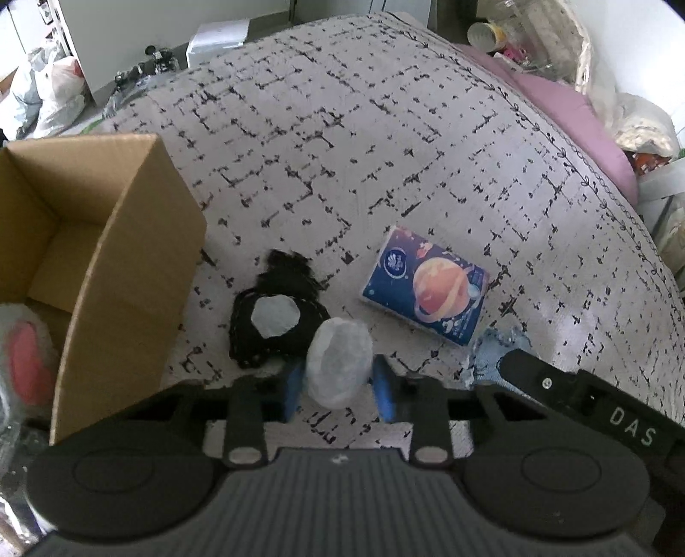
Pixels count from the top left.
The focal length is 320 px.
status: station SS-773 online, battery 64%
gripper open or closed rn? Partly open, around a whitish item.
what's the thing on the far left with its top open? It's a brown cardboard box.
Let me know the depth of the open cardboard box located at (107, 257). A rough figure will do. 4 inches
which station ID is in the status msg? The station ID is SS-773.
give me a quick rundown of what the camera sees A black gripper is over a light surface with a dark, branch-like pattern, next to an open cardboard box on the left. On the surface are a small blue pack with a planet picture, a black fuzzy item with a pale patch, and a whitish item at the fingertips. Bags, something pink and other clutter sit around the edges in the background.
